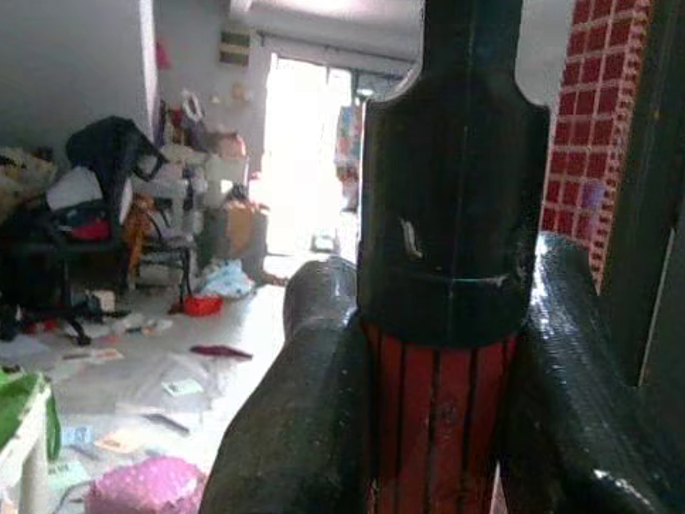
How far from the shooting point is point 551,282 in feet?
0.27

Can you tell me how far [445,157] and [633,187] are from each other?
2.747 ft

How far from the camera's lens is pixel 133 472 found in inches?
57.35

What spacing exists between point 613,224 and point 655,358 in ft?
0.78

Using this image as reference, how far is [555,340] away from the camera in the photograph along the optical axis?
7.0 cm

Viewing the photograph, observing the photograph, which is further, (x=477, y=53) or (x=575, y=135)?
(x=575, y=135)

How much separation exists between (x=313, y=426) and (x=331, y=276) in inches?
1.32

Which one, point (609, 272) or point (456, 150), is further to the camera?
point (609, 272)

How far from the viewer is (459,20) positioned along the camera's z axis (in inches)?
2.42

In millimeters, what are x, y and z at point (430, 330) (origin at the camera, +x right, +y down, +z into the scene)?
(11, 9, 70)

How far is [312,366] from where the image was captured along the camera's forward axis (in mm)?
68

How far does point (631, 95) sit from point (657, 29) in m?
0.09

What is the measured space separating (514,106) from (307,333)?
0.04m

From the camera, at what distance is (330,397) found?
0.210 ft

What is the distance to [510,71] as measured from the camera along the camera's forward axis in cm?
6.3

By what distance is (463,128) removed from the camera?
0.206ft

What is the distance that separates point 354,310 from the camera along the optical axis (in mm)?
81

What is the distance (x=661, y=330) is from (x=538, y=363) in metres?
0.91

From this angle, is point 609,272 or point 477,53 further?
point 609,272

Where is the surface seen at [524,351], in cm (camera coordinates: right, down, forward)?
(2.3, 1.2, 7.2)

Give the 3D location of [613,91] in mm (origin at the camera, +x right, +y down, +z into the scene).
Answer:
(376, -230, 772)
